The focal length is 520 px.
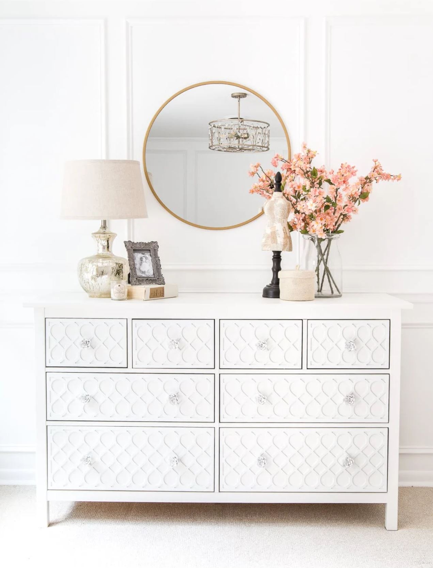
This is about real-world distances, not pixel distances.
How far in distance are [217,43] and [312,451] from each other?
1.93 m

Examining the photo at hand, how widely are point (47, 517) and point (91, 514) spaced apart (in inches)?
7.8

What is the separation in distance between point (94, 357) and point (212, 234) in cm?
86

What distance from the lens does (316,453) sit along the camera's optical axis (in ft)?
6.97

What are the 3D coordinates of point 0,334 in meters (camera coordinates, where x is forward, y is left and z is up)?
(2.63, 1.10, -0.26)

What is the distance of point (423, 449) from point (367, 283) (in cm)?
89

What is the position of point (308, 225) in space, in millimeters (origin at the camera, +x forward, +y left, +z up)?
(2281, -407, 257)

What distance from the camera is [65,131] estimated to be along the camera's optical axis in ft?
8.34

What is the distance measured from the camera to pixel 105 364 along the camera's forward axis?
83.6 inches

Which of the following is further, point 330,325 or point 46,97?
point 46,97

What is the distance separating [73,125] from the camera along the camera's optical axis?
2.54 meters

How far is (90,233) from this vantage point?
258 cm

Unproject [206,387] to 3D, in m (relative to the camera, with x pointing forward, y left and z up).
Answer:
(2.12, 0.04, -0.43)

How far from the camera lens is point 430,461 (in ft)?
8.60

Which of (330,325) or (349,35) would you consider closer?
(330,325)

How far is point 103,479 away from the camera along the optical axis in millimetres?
2143

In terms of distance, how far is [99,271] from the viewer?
2.26 meters

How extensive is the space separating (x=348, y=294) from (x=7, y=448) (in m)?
1.89

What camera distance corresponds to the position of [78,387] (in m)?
2.13

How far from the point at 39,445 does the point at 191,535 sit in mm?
731
